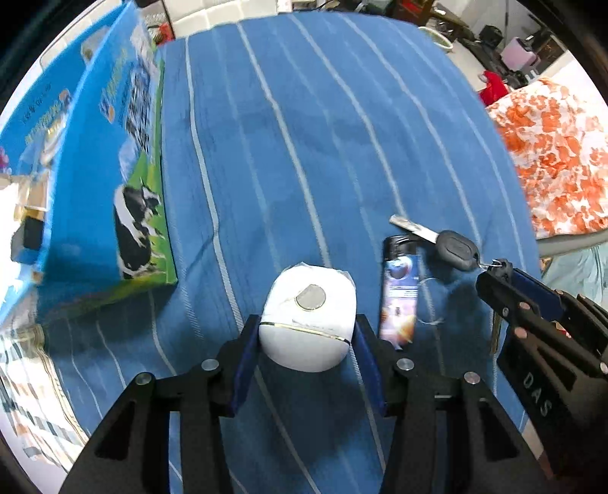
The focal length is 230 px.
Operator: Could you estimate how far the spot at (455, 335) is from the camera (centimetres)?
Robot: 16.5 centimetres
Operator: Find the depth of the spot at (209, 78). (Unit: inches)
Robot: 6.8 inches
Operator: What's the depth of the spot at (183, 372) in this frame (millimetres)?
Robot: 152 millimetres
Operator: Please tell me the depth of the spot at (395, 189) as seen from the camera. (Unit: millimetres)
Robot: 171 millimetres
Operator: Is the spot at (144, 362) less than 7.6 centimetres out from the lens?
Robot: No
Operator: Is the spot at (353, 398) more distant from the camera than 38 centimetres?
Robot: No
